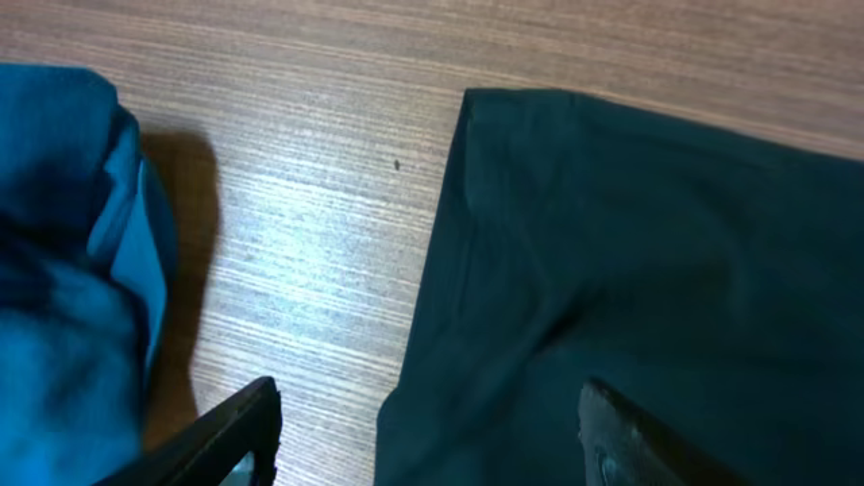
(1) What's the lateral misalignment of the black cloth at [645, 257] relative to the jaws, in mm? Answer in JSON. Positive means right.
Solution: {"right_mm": 90}
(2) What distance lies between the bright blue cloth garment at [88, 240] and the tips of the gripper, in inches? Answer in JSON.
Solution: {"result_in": 6.8}
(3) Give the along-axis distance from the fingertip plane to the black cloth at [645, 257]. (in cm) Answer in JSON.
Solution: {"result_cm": 9.1}
